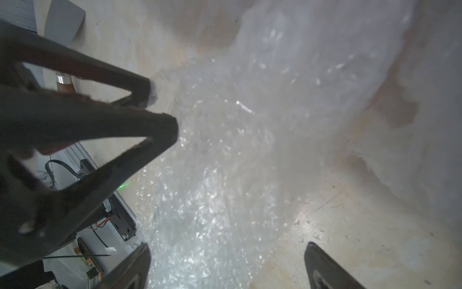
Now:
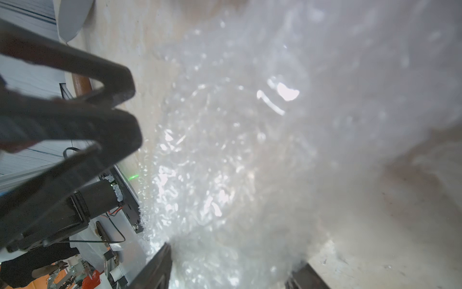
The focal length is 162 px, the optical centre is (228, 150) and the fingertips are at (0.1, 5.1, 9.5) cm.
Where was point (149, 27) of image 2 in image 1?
[141, 46]
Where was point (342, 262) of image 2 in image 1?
[316, 239]
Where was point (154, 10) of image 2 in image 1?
[146, 31]
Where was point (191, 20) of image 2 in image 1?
[182, 41]
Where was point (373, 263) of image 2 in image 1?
[337, 235]
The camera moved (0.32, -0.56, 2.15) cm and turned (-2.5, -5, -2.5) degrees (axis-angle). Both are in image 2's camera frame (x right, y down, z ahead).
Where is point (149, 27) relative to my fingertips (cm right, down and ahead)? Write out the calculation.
Match in image 1: (141, 46)
Lens distortion: small
Corrected for the turn = (141, 46) rotated by (2.5, 5, 2.5) degrees = (161, 37)
Shift in x = 161 - 149 = 12 px
Pixels from centre = 161 - 228 = -67 px
Depth = (focal length · move right - pixels from centre · move ahead) / shift = (162 · 0.32 - (-67) · 2.15) / 12 = (51.84 - (-144.05)) / 12 = 195.89 / 12 = 16.3 cm
Right of the camera ≈ -8.0 cm
Down from the camera ≈ -11.6 cm
From the fingertips = (right, down, depth) - fingertips = (-8.0, -11.6, 16.3) - (0.1, 5.1, 9.5) = (-8.1, -16.7, 6.8) cm
Is that point where the fingertips would close? no
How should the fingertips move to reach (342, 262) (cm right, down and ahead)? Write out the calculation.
Match in image 1: (316, 239)
Lens distortion: small
Corrected for the turn = (316, 239) rotated by (2.5, 5, 2.5) degrees = (329, 238)
Shift in y = 238 - 262 = -24 px
Pixels from centre = 238 - 150 = 88 px
Depth = (focal length · move down - pixels from centre · move ahead) / shift = (162 · (-0.56) - 88 · 2.15) / (-24) = (-90.72 - 189.2) / (-24) = -279.92 / (-24) = 11.7 cm
Right of the camera ≈ 8.3 cm
Down from the camera ≈ 7.6 cm
From the fingertips = (right, down, depth) - fingertips = (8.3, 7.6, 11.7) - (0.1, 5.1, 9.5) = (8.2, 2.5, 2.2) cm
Is that point where the fingertips would close? no
